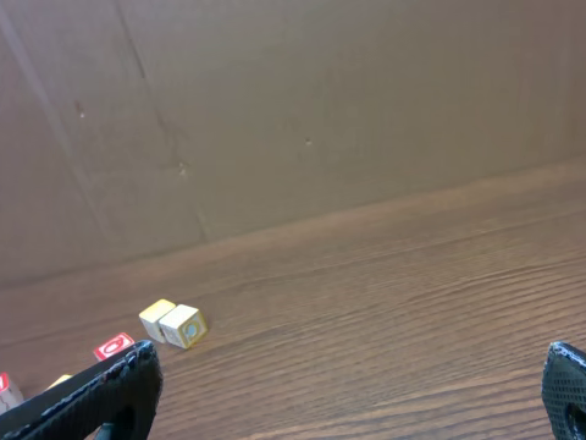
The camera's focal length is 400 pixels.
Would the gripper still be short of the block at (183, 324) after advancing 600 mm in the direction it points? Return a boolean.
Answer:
False
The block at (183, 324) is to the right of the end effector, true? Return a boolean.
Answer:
False
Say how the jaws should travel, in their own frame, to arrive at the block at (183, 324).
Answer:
168 mm to the left / 190 mm down / 243 mm forward
